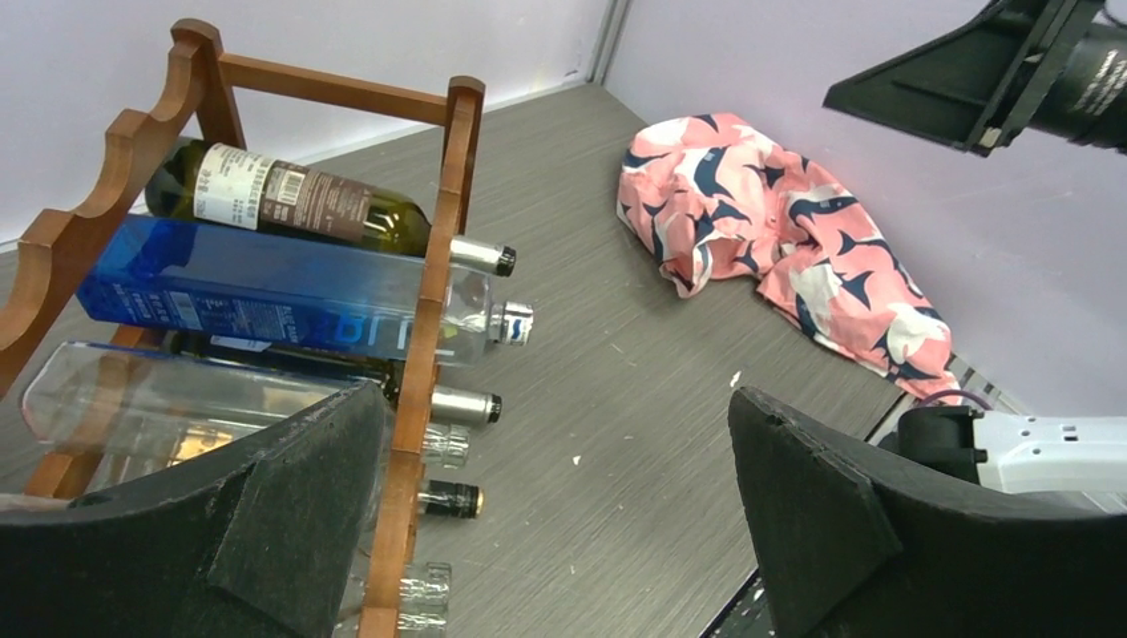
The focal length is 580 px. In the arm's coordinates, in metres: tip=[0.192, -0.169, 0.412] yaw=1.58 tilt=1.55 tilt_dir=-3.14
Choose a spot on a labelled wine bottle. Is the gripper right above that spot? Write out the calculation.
Labelled wine bottle: at (459, 406)
Spot straight below the gripper: below the picture
Offset right in the picture ≈ -0.016 m
Offset up in the picture ≈ 0.198 m
Picture right, in the arm's axes = (cos(yaw), sin(yaw)) = (cos(1.58), sin(1.58)) = (-0.009, 1.000)
Picture up, in the arm's axes = (-sin(yaw), cos(yaw)) = (-1.000, -0.009)
Move = offset right × picture right + offset up × picture up = -0.016 × (-0.009, 1.000) + 0.198 × (-1.000, -0.009) = (-0.198, -0.018) m
Target = tip + move = (0.192, -0.169) + (-0.198, -0.018) = (-0.006, -0.187) m
Distance to move = √((-0.198)² + (-0.018)²) = 0.199 m
Lined up (within 0.02 m)? 0.199 ≥ 0.02, so no
